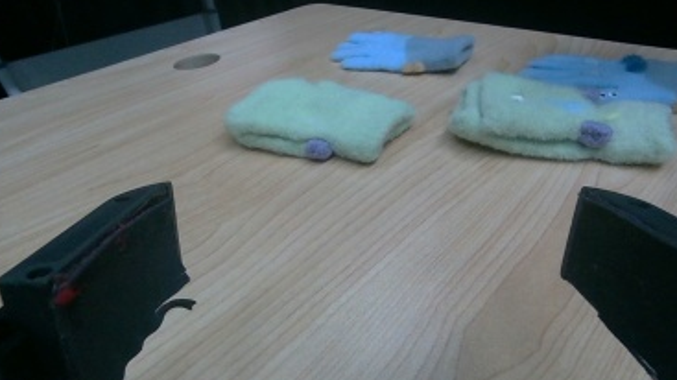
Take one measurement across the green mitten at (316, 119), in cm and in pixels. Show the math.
Real span: about 11.0 cm
Edges: (235, 105), (401, 134)
Span in the image = sqrt((401 - 235)^2 + (134 - 105)^2) = 169 px
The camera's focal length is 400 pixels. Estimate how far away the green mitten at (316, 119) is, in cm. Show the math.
Distance from the camera = focal length * real span / span in the image = 400 * 11.0 / 169 = 26.0 cm
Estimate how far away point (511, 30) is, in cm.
41.7
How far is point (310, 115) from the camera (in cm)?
25.8
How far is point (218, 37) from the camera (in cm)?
50.2
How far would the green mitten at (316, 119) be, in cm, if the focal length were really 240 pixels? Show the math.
Distance from the camera = focal length * real span / span in the image = 240 * 11.0 / 169 = 15.6 cm
